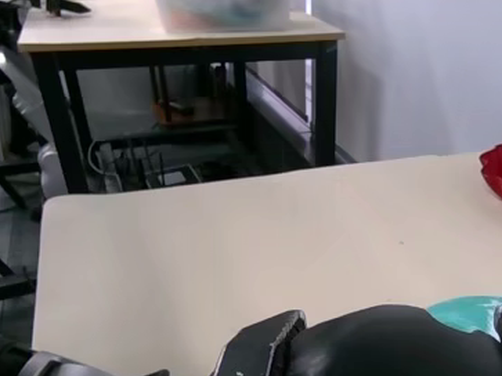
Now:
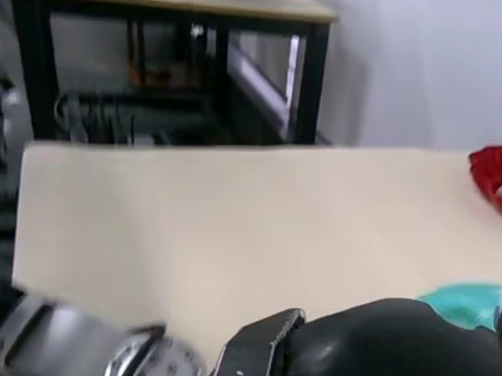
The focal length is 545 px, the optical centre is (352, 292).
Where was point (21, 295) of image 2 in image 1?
[29, 354]
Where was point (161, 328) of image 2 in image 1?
[163, 373]
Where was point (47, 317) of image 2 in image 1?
[55, 374]
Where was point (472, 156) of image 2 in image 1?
[483, 157]
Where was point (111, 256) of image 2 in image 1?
[129, 297]
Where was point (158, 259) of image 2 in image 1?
[173, 295]
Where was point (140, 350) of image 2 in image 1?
out of view
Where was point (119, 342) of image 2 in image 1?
out of view
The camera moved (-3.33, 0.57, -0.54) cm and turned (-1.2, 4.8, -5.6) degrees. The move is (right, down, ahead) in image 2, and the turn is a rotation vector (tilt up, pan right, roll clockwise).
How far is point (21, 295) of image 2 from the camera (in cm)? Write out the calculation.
Match in image 1: (29, 354)
Lens distortion: too large to triangulate
Depth ≈ 31.0 cm
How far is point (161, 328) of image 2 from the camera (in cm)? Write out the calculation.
Match in image 1: (163, 373)
Lens distortion: small
Without the rotation = (163, 373) rotated by (1.2, -4.8, 5.6) degrees = (104, 342)
Disparity in x = 104 − 161 = -57 px
Pixels from centre = 104 − 352 = -248 px
Depth = (focal length × move right − pixels from centre × move ahead) ÷ disparity = (545 × (-3.33) − (-248) × (-0.54)) ÷ (-57) = (-1814.85 − 133.92) ÷ (-57) = -1948.77 ÷ (-57) = 34.2 cm
